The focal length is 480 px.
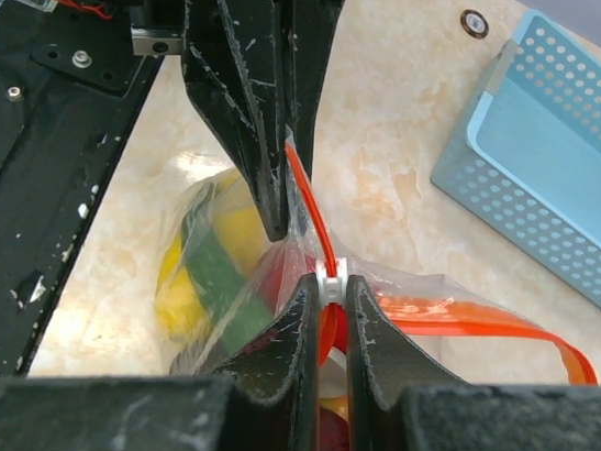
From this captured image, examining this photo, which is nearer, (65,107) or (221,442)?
(221,442)

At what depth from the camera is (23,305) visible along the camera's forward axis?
33.3 centimetres

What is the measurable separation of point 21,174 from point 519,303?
0.44 metres

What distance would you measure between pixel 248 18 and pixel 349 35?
37.5cm

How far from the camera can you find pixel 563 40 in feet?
1.55

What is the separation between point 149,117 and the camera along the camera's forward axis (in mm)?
400

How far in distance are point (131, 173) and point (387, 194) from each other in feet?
0.73

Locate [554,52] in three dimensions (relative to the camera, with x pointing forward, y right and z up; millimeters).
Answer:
(486, 276, 188)

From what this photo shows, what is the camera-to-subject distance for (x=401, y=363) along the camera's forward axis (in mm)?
83

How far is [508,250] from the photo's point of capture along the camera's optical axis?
468 mm

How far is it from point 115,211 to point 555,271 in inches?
16.38

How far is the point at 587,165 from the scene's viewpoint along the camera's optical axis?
21.12 inches

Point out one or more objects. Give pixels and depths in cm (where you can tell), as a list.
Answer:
- yellow banana (171, 290)
- light-blue basket (555, 253): 44.0 cm

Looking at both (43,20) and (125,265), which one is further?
(43,20)

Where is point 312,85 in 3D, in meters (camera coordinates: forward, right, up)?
(0.158, 0.004, 0.047)

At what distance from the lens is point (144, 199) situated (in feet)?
1.24

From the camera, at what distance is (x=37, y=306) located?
335 millimetres

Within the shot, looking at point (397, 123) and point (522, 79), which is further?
point (522, 79)
